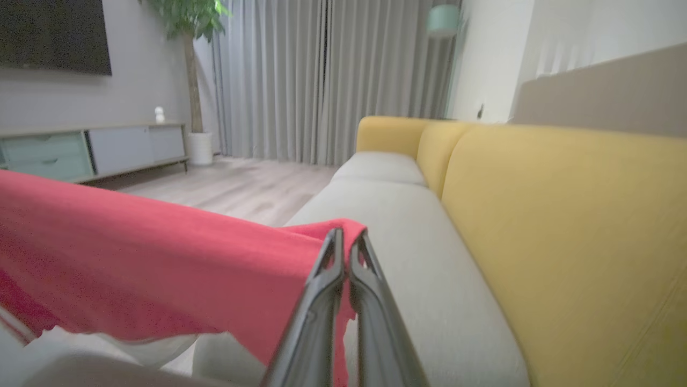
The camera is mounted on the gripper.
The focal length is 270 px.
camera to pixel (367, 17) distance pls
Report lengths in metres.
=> 2.924 m
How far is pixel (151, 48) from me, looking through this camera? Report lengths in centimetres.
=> 246.5 cm
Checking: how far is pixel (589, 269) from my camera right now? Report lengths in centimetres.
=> 35.0 cm
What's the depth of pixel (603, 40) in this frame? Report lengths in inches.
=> 41.9 in
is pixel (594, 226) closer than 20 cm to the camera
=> no
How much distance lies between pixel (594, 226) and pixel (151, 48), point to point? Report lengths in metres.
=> 3.459 m
